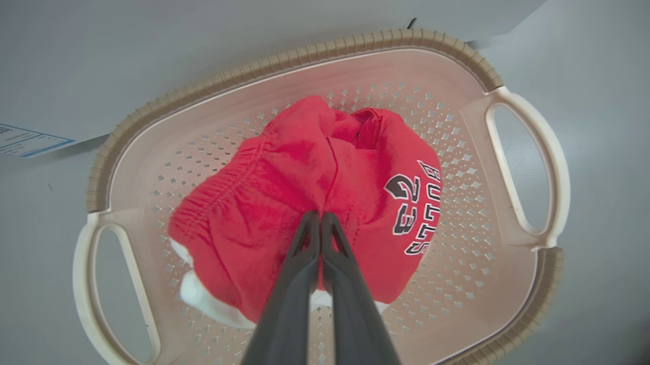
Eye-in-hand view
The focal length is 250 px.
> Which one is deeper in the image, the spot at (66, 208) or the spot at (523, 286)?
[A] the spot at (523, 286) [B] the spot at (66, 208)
[B]
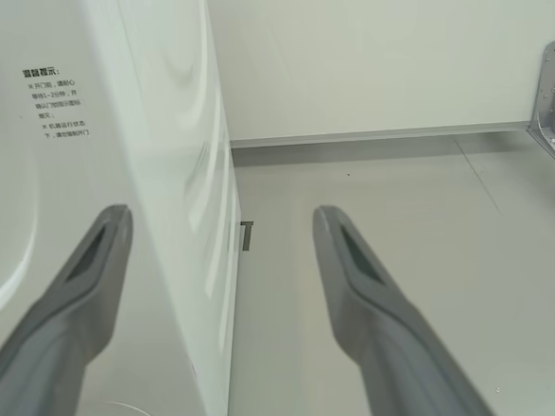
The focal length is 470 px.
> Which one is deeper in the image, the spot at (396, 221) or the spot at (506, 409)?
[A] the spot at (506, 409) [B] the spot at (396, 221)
[B]
